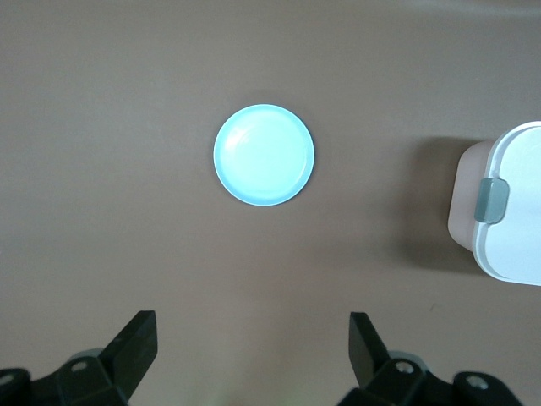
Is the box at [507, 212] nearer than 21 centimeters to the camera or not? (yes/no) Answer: no
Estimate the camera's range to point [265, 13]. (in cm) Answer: Estimated at 59 centimeters.
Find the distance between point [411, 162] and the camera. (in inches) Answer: Somewhere near 24 inches.
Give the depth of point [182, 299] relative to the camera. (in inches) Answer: I'd estimate 26 inches.
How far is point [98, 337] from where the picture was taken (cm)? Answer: 68 centimeters or so.
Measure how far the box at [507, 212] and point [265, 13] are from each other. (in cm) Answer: Looks like 52 centimeters.
